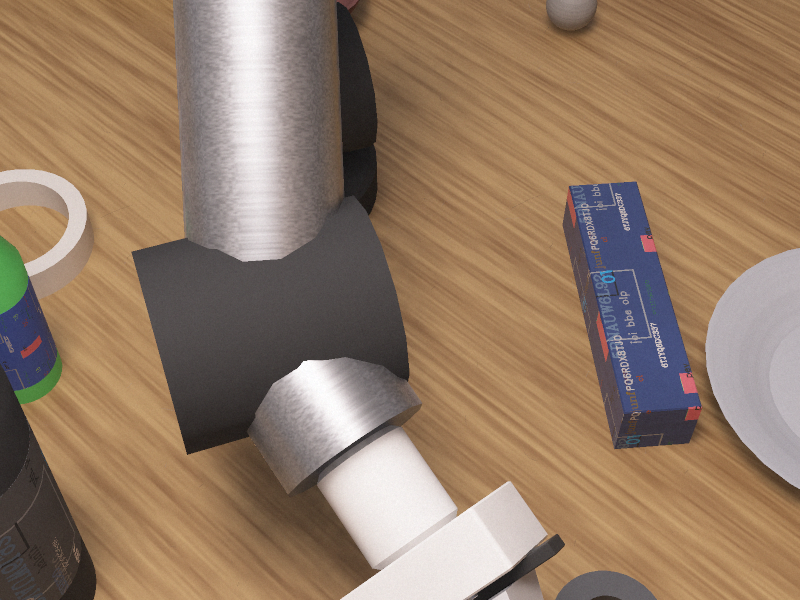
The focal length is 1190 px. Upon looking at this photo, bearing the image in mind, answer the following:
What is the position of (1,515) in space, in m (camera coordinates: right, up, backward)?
(-0.177, -0.095, -0.528)

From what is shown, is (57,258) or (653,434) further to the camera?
(57,258)

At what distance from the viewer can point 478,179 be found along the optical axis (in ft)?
2.77

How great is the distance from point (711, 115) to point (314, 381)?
498mm

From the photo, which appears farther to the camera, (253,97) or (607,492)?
(607,492)

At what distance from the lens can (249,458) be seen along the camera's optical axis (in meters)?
0.70

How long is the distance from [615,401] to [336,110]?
269 millimetres

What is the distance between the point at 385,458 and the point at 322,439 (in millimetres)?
30

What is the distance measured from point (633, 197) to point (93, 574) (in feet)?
1.33

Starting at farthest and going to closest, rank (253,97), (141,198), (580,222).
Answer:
(141,198)
(580,222)
(253,97)

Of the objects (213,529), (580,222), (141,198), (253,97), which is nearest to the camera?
(253,97)

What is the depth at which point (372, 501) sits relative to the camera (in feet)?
1.65

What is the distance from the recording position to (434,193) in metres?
0.83

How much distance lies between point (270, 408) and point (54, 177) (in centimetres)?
37.9

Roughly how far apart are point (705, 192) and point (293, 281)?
430mm

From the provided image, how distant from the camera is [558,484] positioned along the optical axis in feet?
2.27

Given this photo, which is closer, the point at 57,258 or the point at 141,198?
the point at 57,258

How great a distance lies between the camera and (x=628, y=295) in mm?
728

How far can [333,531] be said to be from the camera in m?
0.68

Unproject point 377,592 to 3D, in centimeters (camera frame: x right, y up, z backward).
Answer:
(-0.9, -12.3, -50.0)

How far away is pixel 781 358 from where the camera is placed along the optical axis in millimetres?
744

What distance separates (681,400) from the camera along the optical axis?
68.1 centimetres

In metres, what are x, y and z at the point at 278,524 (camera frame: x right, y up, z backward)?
(-0.069, -0.128, -0.678)
